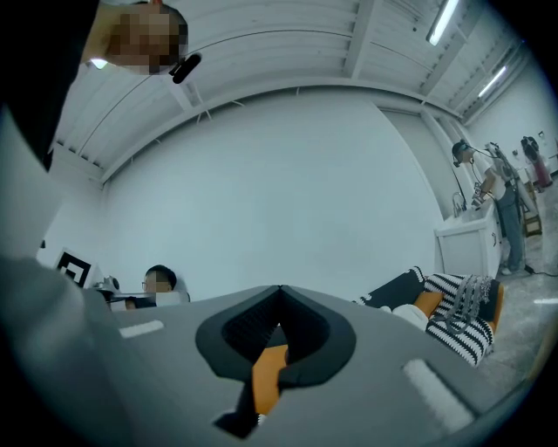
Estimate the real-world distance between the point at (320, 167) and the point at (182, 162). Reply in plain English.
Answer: 1256mm or so.
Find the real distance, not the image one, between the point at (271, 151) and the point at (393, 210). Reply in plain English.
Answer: Roughly 1065mm.
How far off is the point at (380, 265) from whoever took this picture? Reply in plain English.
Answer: Close to 761mm.
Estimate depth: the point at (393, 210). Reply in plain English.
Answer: 831mm from the camera.
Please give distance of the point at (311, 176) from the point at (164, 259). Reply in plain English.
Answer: Roughly 1355mm.
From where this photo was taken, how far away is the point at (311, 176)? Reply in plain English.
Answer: It's roughly 920mm from the lens.
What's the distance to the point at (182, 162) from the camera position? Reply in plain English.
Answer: Somewhere near 1040mm.
